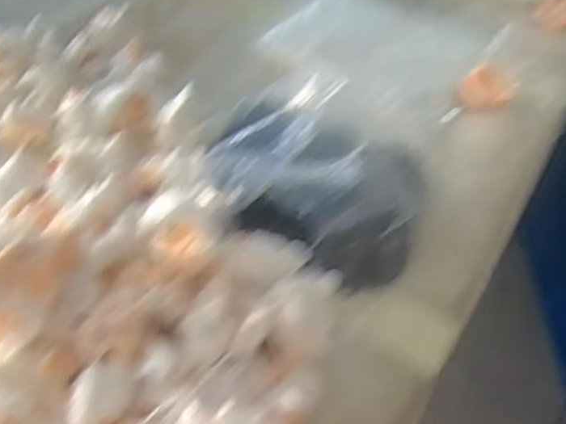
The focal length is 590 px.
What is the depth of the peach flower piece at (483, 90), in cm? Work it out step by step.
Edges: (503, 72), (466, 108)
True size: about 4.9 cm
Apparent size = sqrt((503 - 466)^2 + (108 - 72)^2) = 52 px
Distance = focal length * true size / apparent size = 590 * 4.9 / 52 = 55.6 cm
